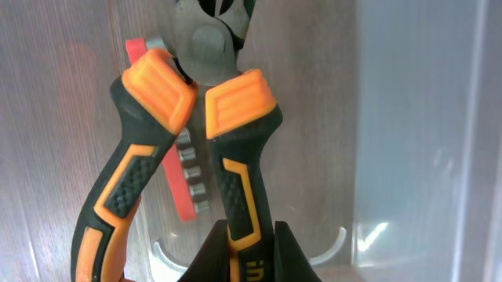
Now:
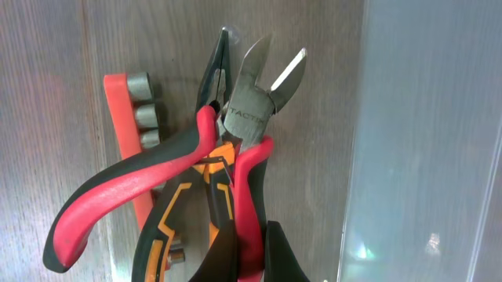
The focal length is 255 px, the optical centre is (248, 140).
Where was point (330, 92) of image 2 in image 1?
[332, 40]
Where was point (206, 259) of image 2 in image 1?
on the gripper
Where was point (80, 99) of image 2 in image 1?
[109, 65]
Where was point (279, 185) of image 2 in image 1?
[292, 132]
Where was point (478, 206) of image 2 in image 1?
[489, 142]
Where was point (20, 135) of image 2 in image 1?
[61, 101]
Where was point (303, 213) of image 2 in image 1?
[317, 158]
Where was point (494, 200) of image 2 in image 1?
out of view
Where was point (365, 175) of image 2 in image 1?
[373, 117]
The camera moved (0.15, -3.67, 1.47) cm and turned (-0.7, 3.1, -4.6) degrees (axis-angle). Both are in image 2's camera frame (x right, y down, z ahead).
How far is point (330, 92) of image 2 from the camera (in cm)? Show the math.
Match in image 1: (332, 40)
Lens distortion: small
With the camera's turn undone = (332, 40) rotated by (0.7, -3.1, 4.6) degrees = (325, 45)
Disparity in y = 45 - 92 = -47 px
Pixels from centre = 45 - 140 = -95 px
Depth = (focal length * move down - pixels from centre * move ahead) / disparity = (255 * (-3.67) - (-95) * 1.47) / (-47) = (-935.85 - (-139.65)) / (-47) = -796.2 / (-47) = 16.9 cm
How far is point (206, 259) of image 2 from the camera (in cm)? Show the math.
Match in image 1: it moves with the camera, so can't triangulate
Depth ~ 6.5 cm
